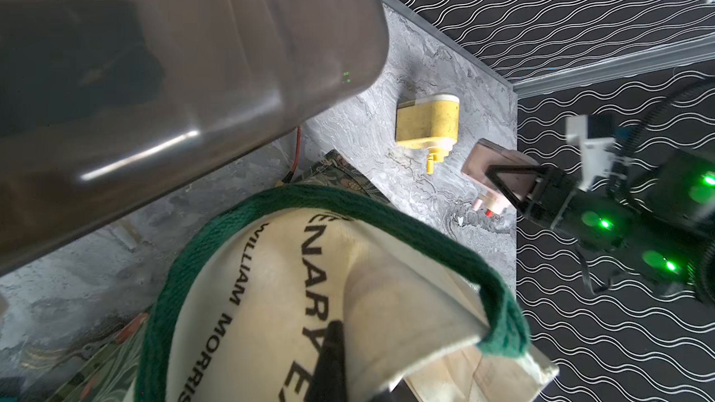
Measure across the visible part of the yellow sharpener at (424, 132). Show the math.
True span ≈ 8.7 cm
Edges: (396, 131), (457, 135)
Span in pixels = sqrt((457 - 396)^2 + (135 - 131)^2) = 61 px
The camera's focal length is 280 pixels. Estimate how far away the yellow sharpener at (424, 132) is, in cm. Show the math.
Depth = focal length * true span / span in pixels = 280 * 8.7 / 61 = 39.9 cm
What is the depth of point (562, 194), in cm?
34.0
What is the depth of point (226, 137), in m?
0.075
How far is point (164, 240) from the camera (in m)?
0.232
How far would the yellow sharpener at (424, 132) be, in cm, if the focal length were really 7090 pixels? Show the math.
Depth = focal length * true span / span in pixels = 7090 * 8.7 / 61 = 1011.2 cm
